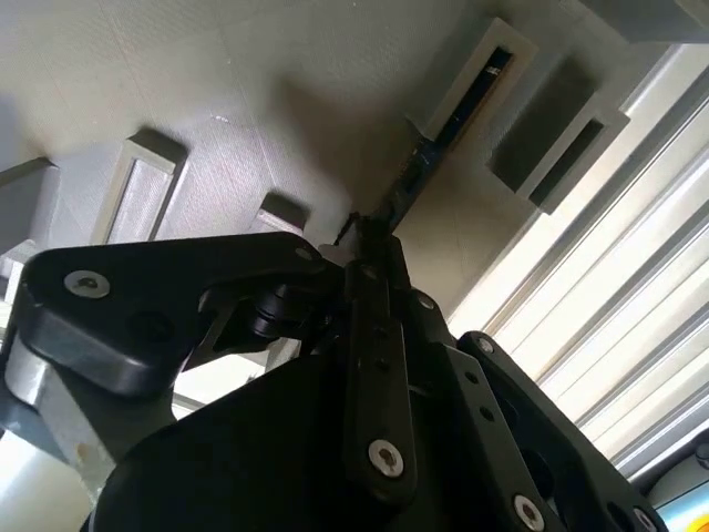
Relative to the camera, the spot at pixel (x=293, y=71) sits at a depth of 5.4 in.
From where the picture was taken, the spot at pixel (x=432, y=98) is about 5.6 in away.
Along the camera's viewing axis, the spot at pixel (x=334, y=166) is 6.0 in out.
